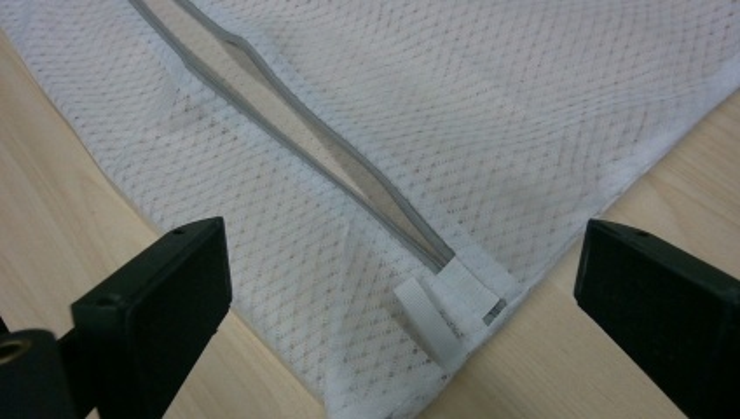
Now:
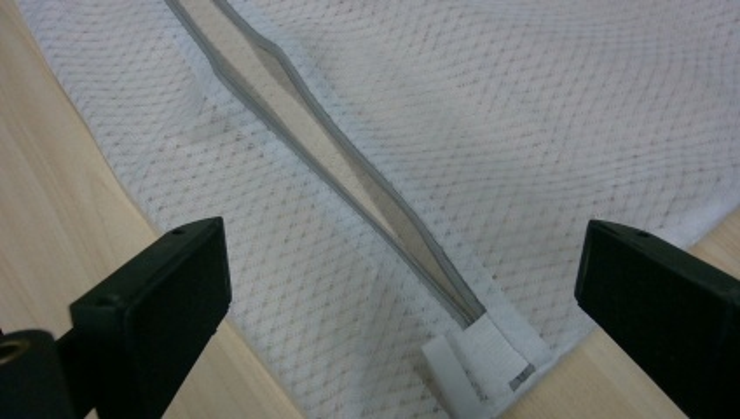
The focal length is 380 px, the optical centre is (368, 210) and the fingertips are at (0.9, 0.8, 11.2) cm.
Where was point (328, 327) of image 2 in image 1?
[307, 283]
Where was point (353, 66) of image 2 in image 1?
[315, 50]
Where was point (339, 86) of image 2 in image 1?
[303, 69]
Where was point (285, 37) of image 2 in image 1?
[249, 30]
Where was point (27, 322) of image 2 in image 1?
[30, 317]
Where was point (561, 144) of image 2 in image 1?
[514, 96]
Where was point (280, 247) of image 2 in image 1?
[257, 216]
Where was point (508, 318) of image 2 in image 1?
[476, 258]
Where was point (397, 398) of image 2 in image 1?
[377, 344]
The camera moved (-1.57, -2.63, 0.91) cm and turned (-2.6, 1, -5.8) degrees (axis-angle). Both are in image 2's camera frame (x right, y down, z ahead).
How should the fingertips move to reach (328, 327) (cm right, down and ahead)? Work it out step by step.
Same point in image 1: (307, 283)
Lens distortion: small
Without the rotation = (307, 283) rotated by (2.6, -1, 5.8) degrees = (294, 259)
Parallax in y = 259 − 327 = -68 px
Pixels from centre = 259 − 210 = 49 px
Depth = (focal length × move down − pixels from centre × move ahead) ÷ parallax = (380 × (-2.63) − 49 × 0.91) ÷ (-68) = (-999.4 − 44.59) ÷ (-68) = -1043.99 ÷ (-68) = 15.4 cm
Right of the camera = (x − centre x) × depth ÷ focal length = (328 − 368) × 15.4 ÷ 380 = -1.6 cm
Down from the camera = (y − centre y) × depth ÷ focal length = (327 − 210) × 15.4 ÷ 380 = 4.7 cm
From the fingertips = (right, down, depth) − fingertips = (-1.6, 4.7, 15.4) − (0.9, 0.8, 11.2) = (-2.5, 3.9, 4.2) cm
Would the fingertips close on that exact spot? no
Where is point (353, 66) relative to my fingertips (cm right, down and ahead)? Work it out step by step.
Same point in image 1: (315, 50)
Lens distortion: small
Without the rotation = (315, 50) rotated by (2.6, -1, 5.8) degrees = (325, 24)
Parallax in y = 24 − 66 = -42 px
Pixels from centre = 24 − 210 = -186 px
Depth = (focal length × move down − pixels from centre × move ahead) ÷ parallax = (380 × (-2.63) − (-186) × 0.91) ÷ (-42) = (-999.4 − (-169.26)) ÷ (-42) = -830.14 ÷ (-42) = 19.8 cm
Right of the camera = (x − centre x) × depth ÷ focal length = (353 − 368) × 19.8 ÷ 380 = -0.8 cm
Down from the camera = (y − centre y) × depth ÷ focal length = (66 − 210) × 19.8 ÷ 380 = -7.5 cm
From the fingertips = (right, down, depth) − fingertips = (-0.8, -7.5, 19.8) − (0.9, 0.8, 11.2) = (-1.7, -8.3, 8.6) cm
Would the fingertips close on that exact spot? no
